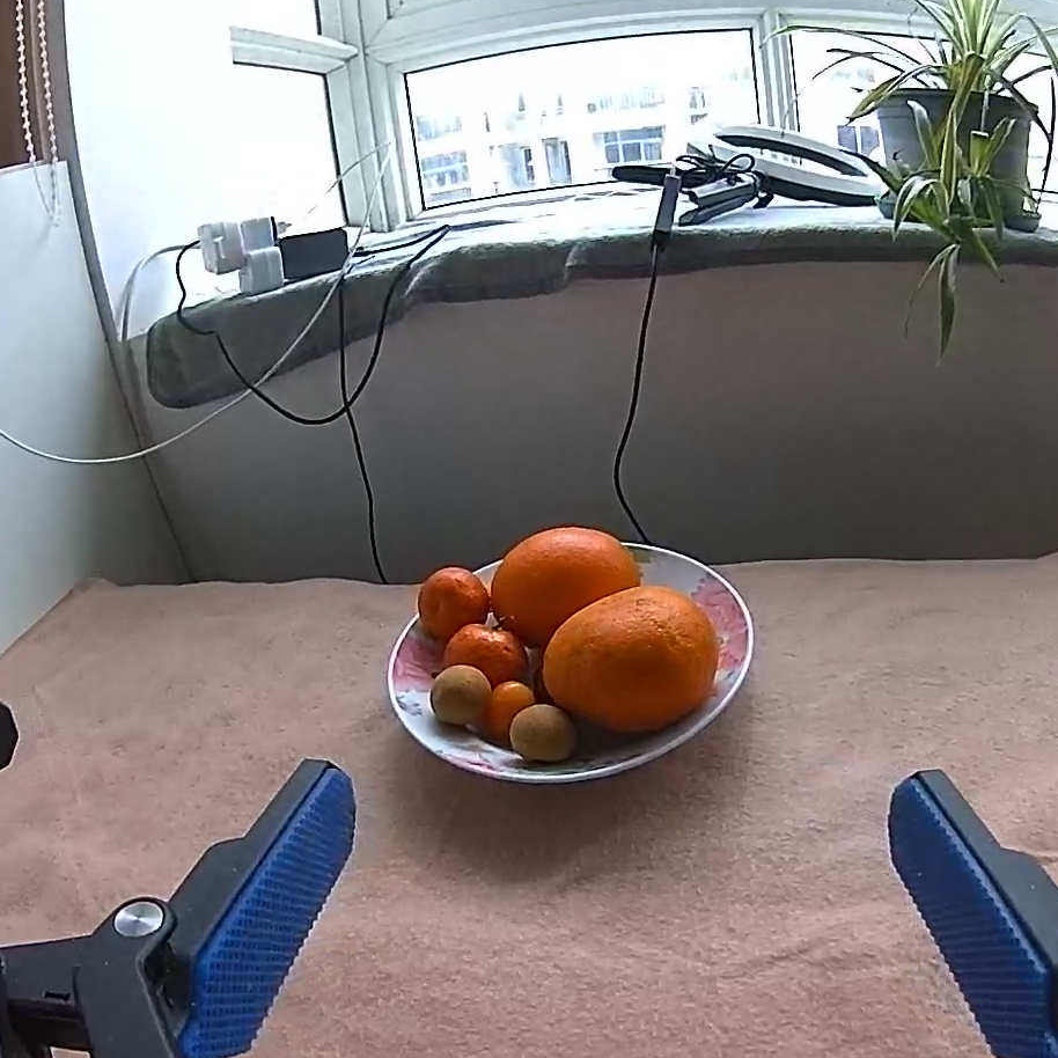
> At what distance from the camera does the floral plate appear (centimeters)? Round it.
40 centimetres
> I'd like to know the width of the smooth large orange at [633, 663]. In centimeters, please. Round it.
7 centimetres
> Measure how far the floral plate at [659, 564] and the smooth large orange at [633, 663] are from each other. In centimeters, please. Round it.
13 centimetres
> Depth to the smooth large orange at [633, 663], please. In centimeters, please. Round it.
27 centimetres
